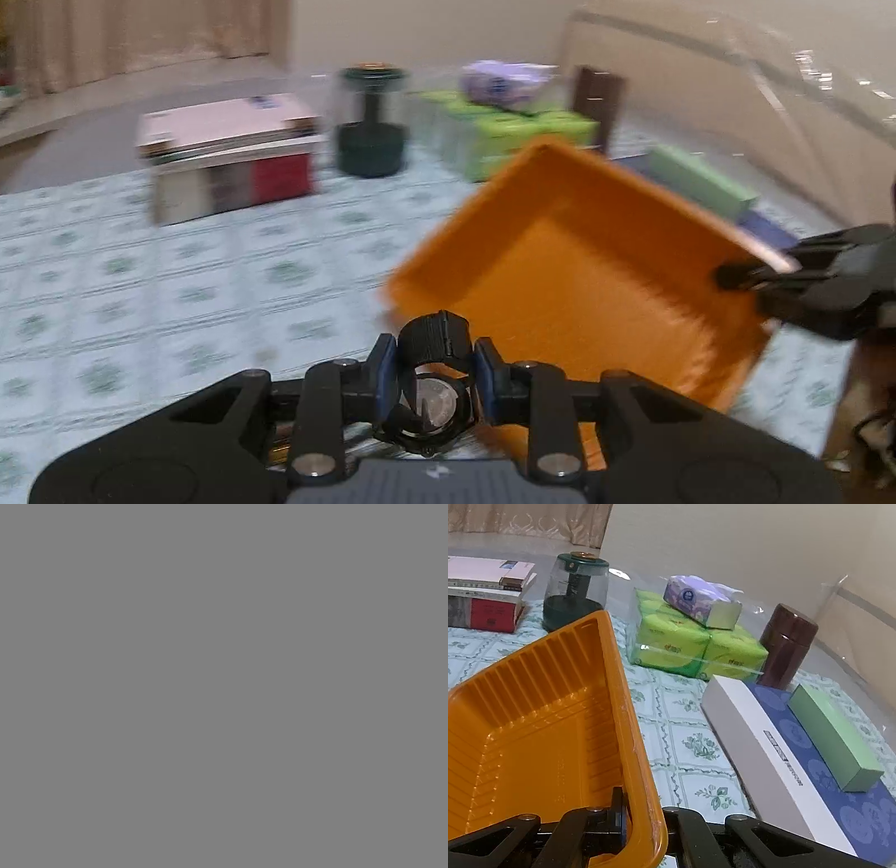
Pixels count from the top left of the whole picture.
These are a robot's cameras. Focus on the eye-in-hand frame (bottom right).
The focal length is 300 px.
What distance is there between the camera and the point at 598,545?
5.896ft

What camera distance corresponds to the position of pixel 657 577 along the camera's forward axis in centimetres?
134.2

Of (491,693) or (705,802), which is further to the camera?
(705,802)

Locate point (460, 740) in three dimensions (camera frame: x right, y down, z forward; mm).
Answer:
(-180, 43, 217)

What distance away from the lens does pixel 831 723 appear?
0.399 metres

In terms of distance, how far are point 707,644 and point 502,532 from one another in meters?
1.868

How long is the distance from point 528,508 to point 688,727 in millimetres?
1959

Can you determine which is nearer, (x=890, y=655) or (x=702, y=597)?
(x=702, y=597)

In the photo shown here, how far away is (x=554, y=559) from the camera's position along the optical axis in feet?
3.724

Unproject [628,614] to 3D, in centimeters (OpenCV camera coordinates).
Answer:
(-9.4, -16.2, 68.2)

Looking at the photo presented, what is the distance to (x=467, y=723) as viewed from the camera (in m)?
0.238

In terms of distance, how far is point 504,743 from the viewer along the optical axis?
24.6 cm

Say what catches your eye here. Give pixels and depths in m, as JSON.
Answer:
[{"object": "brown canister", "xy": [786, 651], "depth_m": 0.633}, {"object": "orange tray", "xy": [532, 733], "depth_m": 0.247}, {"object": "green box", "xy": [834, 737], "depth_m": 0.387}, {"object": "white-and-blue box", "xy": [805, 766], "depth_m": 0.363}, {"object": "dark green jar", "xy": [576, 592], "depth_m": 0.536}]

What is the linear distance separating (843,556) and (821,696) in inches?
55.79

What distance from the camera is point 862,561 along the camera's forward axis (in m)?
1.356

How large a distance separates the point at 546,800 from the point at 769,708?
0.362 m

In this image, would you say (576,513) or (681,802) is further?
(576,513)

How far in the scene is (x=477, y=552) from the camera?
0.984 metres
